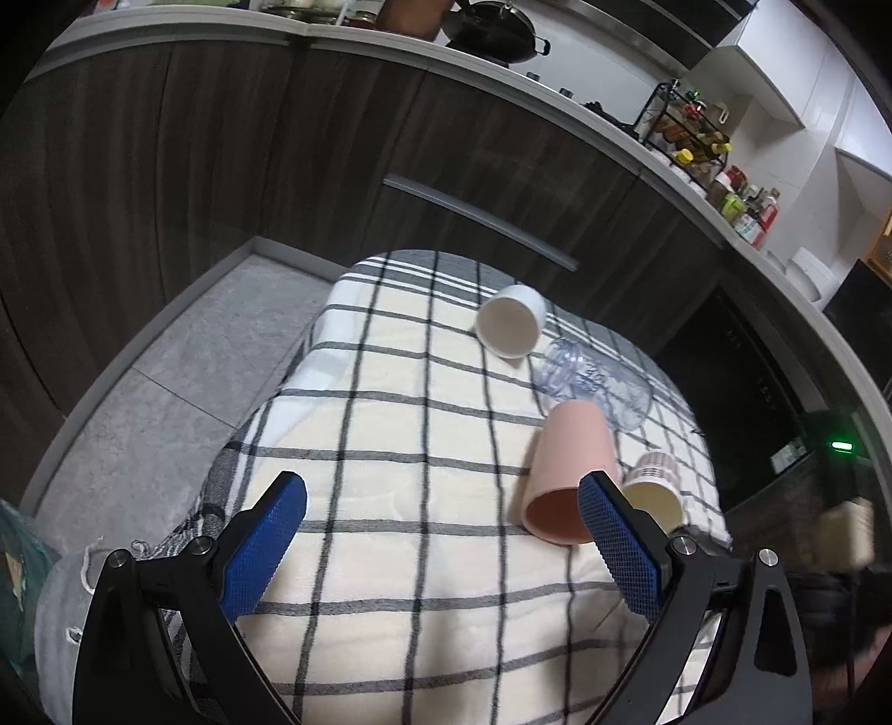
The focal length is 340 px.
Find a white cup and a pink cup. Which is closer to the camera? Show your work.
White cup: pixel (510, 327), depth ≈ 34.2 cm
Pink cup: pixel (568, 474), depth ≈ 20.8 cm
Depths: 20.8 < 34.2
Closer: pink cup
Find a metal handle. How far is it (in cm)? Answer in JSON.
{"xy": [479, 221], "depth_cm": 86.2}
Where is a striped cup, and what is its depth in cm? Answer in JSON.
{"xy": [655, 485], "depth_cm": 23.3}
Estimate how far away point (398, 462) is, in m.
0.238
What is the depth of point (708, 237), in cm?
70.9
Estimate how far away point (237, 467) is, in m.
0.184
